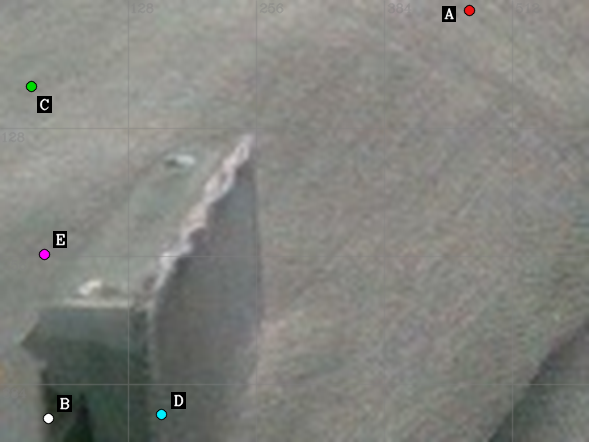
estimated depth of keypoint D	0.076 m.
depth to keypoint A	0.198 m.
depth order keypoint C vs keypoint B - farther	Keypoint C.
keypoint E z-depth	0.196 m.
